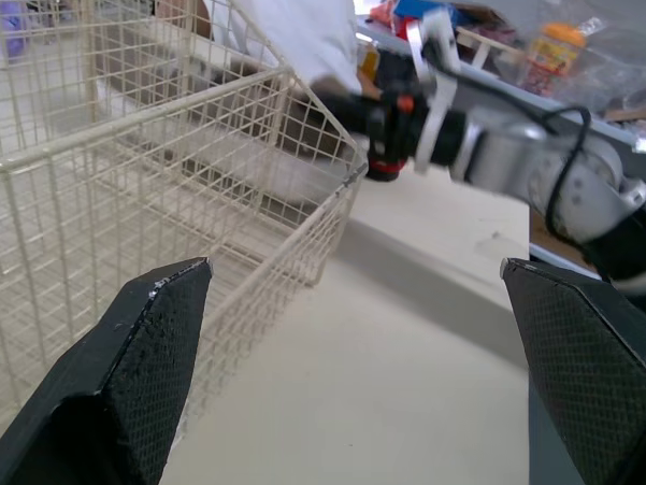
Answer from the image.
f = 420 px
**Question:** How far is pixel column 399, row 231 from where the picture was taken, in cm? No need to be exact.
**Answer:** 42 cm

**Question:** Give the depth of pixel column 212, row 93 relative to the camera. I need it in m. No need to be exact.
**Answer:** 0.20 m

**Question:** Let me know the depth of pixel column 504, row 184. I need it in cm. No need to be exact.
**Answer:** 33 cm

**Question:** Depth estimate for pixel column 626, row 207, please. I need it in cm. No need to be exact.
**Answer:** 29 cm

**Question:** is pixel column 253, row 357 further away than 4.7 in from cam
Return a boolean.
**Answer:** true

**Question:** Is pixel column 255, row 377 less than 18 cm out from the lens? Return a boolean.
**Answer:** false

